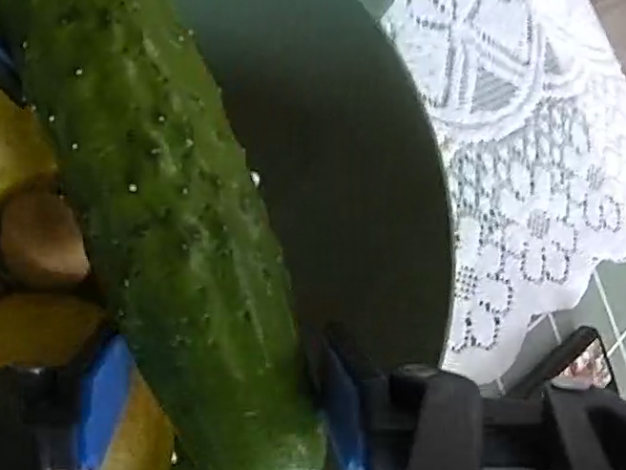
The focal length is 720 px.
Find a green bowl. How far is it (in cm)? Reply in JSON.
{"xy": [322, 99], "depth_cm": 22.3}
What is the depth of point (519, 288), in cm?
31.9
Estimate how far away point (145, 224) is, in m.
0.12
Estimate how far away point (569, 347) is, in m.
0.32
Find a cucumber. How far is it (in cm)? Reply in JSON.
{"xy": [184, 255], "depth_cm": 12.4}
